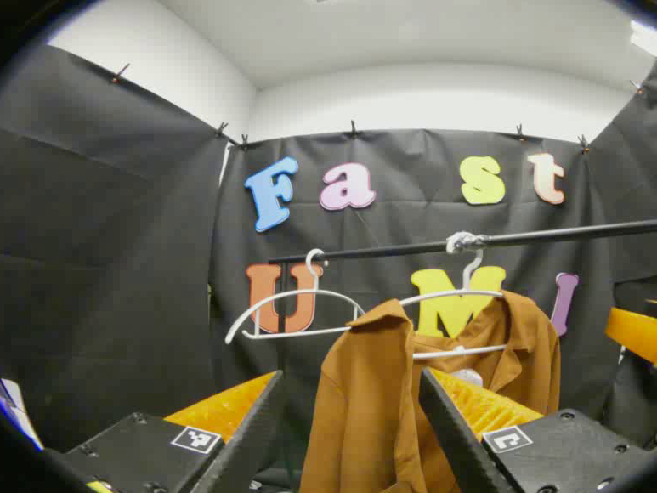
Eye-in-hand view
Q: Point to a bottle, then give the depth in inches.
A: bottle not visible
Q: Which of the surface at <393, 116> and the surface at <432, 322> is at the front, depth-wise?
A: the surface at <432, 322>
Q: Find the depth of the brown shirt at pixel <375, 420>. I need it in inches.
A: 10.4in
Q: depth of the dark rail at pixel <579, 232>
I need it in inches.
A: 9.0in
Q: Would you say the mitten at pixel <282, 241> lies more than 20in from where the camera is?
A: mitten not found
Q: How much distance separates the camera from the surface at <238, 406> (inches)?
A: 3.9in
